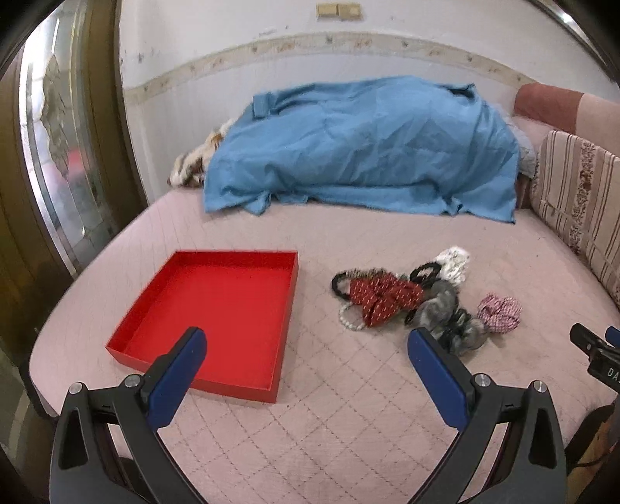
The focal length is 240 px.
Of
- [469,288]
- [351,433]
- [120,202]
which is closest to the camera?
[351,433]

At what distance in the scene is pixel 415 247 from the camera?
441 mm

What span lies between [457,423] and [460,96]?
0.996m

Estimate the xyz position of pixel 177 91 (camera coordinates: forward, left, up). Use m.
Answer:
(0.769, 0.602, 0.783)

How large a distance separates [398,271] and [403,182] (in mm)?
326

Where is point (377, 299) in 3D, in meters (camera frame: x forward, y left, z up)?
(0.294, -0.089, -0.049)

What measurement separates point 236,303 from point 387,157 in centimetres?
50.9

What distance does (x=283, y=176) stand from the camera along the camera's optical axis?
62.5 cm

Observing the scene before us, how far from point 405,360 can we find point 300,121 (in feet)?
2.313

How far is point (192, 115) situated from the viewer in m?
0.847

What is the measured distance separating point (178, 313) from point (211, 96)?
950 millimetres

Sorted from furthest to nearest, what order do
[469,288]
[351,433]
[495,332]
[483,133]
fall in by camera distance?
1. [483,133]
2. [469,288]
3. [495,332]
4. [351,433]

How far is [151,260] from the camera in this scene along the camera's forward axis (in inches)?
17.72

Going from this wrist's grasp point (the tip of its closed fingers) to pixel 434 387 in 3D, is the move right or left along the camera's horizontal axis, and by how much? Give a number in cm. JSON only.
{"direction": "right", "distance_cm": 5.1}

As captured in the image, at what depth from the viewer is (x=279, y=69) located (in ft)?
2.339

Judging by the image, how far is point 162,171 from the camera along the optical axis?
3.391 ft

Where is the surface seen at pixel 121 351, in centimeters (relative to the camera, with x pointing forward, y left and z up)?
(24.3, 26.5, -12.8)

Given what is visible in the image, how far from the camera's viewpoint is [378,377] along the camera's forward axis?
0.775ft

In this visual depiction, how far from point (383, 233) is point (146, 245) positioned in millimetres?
573

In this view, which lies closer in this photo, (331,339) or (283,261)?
(331,339)

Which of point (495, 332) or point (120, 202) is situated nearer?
point (495, 332)

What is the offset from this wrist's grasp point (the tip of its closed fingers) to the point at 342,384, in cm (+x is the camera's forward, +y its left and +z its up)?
(10.3, -3.8, -9.9)

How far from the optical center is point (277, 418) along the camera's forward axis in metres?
0.203

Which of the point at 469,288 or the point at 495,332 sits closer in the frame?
the point at 495,332

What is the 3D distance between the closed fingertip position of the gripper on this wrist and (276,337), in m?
0.174

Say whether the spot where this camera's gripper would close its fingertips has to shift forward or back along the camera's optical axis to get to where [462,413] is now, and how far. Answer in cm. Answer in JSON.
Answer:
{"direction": "back", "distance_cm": 7.7}

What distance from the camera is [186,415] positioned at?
0.645 ft
